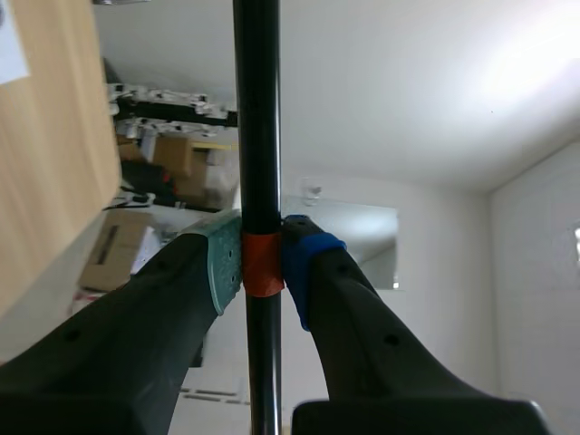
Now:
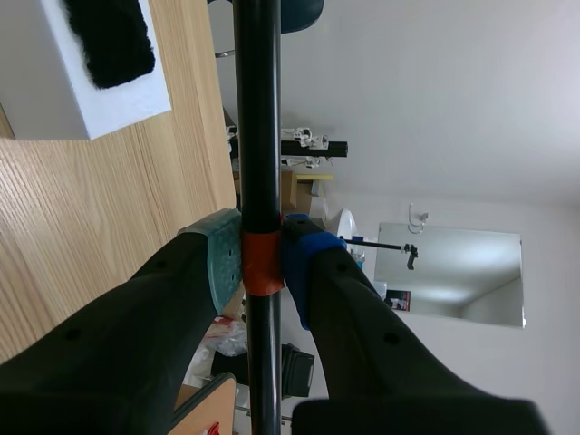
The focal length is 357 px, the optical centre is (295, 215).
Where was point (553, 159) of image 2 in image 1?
[427, 143]
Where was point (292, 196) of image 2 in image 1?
[186, 164]
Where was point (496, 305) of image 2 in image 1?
[375, 271]
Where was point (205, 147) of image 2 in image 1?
[80, 117]
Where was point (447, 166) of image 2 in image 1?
[339, 143]
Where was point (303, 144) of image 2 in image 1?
[199, 111]
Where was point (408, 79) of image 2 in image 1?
[307, 55]
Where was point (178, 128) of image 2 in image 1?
[42, 93]
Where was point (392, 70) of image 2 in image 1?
[293, 44]
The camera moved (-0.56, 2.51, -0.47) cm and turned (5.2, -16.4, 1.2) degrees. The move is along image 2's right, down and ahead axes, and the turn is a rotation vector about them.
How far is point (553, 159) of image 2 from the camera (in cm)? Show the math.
Same point in image 1: (427, 143)
Lens distortion: small
Without the rotation = (427, 143) rotated by (-5.2, 16.4, -1.2) degrees = (556, 163)
Shift in y = 163 − 159 = 4 px, too small to triangulate
Estimated depth ≈ 179.0 cm
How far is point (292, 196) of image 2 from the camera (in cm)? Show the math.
Same point in image 1: (186, 164)
Lens distortion: small
Without the rotation = (186, 164) rotated by (-5.2, 16.4, -1.2) degrees = (291, 200)
Shift in y = 200 − 196 = 4 px, too small to triangulate
Estimated depth ≈ 233.6 cm
